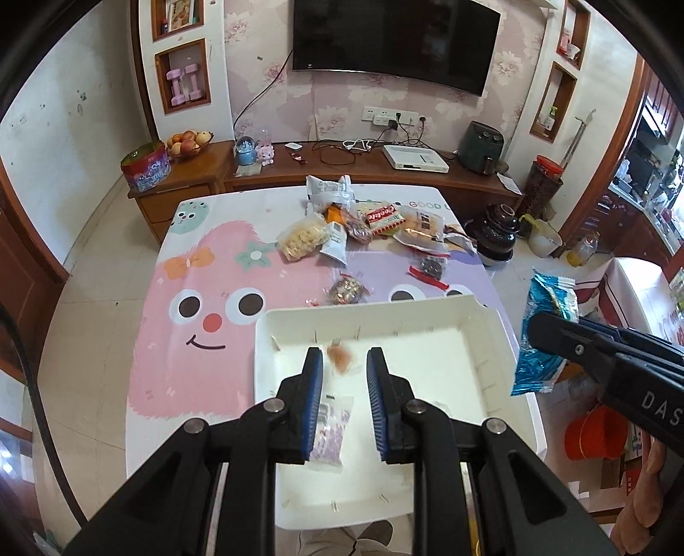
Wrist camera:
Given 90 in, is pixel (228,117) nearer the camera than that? Yep
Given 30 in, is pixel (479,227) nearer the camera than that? Nope
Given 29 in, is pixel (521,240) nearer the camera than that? Nope
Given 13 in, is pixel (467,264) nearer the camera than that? Nope
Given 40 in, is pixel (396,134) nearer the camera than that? Nope
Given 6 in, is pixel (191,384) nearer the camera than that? Nope
